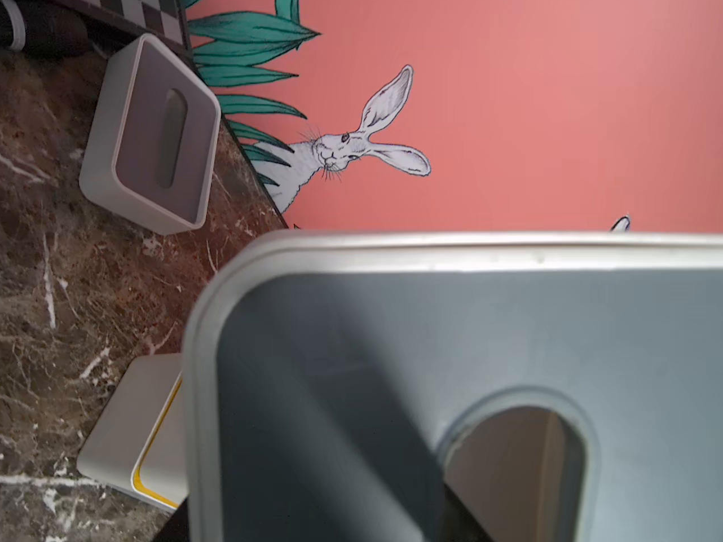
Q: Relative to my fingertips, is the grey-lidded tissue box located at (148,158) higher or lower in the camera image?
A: higher
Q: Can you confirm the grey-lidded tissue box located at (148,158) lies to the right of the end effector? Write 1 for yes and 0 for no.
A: 0
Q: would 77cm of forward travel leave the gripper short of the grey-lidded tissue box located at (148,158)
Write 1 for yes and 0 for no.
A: 0
